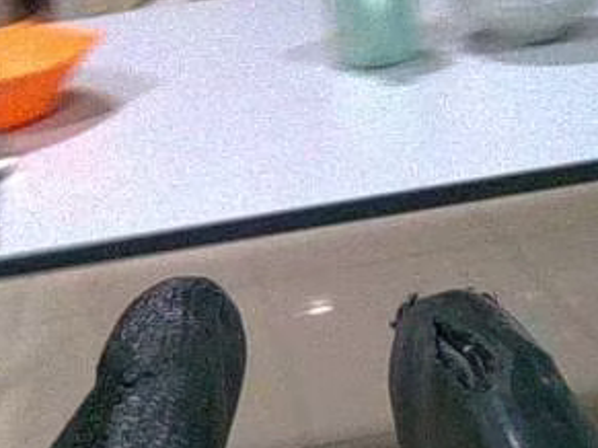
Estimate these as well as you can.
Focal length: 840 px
Is the surface at 512,342 farther from the camera than the surface at 475,58, or is it the other way around?
Answer: surface at 475,58
Checking: how far is the surface at 494,66 from my camera right now? (Unit: mm)
Answer: 693
the depth at the surface at 132,350? (Unit: mm)
Answer: 77
distance camera the surface at 68,159
(Unit: mm)
Answer: 602
Find the distance between the surface at 196,395 and the camera. (Unit: mm)
Answer: 72
What's the camera's distance to the surface at 165,434? (Unit: mm)
Answer: 66
